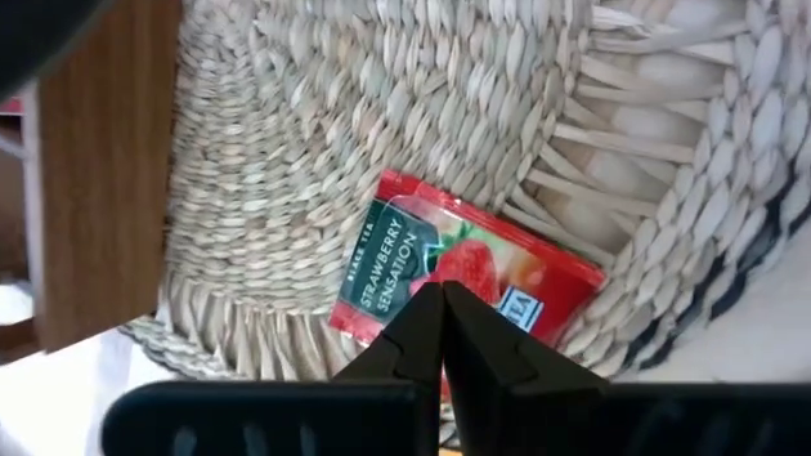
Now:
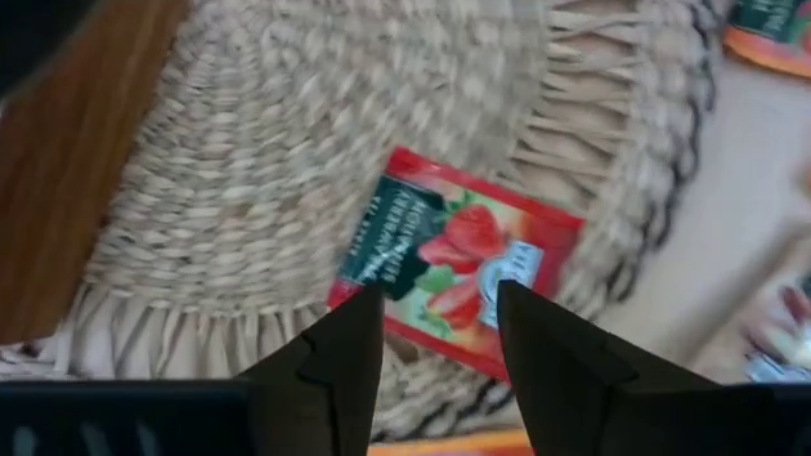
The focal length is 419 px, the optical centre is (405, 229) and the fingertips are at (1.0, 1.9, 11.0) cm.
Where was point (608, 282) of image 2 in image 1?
[631, 346]
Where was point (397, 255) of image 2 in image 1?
[387, 288]
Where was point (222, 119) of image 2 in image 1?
[231, 131]
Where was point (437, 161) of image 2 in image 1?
[434, 184]
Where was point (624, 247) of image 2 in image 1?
[661, 310]
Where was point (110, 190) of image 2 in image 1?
[164, 196]
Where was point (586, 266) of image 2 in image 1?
[603, 324]
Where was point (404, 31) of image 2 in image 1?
[394, 12]
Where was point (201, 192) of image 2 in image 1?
[228, 204]
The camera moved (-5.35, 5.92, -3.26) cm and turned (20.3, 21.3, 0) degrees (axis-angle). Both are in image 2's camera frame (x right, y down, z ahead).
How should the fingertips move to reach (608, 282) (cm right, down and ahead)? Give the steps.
In image 1: (631, 346)
Lens distortion: small
Corrected for the turn = (631, 346) rotated by (-20.3, -21.3, 0) degrees = (477, 504)
Parallax in y = 504 - 282 = 222 px
Pixels from centre = 504 - 229 = 275 px
Depth = (focal length × move down - pixels from centre × move ahead) / parallax = (419 × 5.92 - 275 × (-3.26)) / 222 = (2480.48 - (-896.5)) / 222 = 3376.98 / 222 = 15.2 cm
Right of the camera = (x - centre x) × depth / focal length = (608 - 405) × 15.2 / 419 = 7.4 cm
Down from the camera = (y - centre y) × depth / focal length = (282 - 229) × 15.2 / 419 = 1.9 cm
Offset = (right, down, depth) - fingertips = (7.4, 1.9, 15.2) - (1.0, 1.9, 11.0) = (6.4, 0.0, 4.2) cm
Would closing now pinch that exact spot? no
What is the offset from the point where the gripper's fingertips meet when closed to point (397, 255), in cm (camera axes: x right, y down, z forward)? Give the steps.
In image 1: (387, 288)
Lens distortion: small
Corrected for the turn = (387, 288) rotated by (-20.3, -21.3, 0) degrees = (205, 472)
Parallax in y = 472 - 255 = 217 px
Pixels from centre = 472 - 229 = 243 px
Depth = (focal length × move down - pixels from centre × move ahead) / parallax = (419 × 5.92 - 243 × (-3.26)) / 217 = (2480.48 - (-792.18)) / 217 = 3272.66 / 217 = 15.1 cm
Right of the camera = (x - centre x) × depth / focal length = (397 - 405) × 15.1 / 419 = -0.3 cm
Down from the camera = (y - centre y) × depth / focal length = (255 - 229) × 15.1 / 419 = 0.9 cm
Offset = (right, down, depth) - fingertips = (-0.3, 0.9, 15.1) - (1.0, 1.9, 11.0) = (-1.3, -1.0, 4.1) cm
Would closing now pinch that exact spot? no
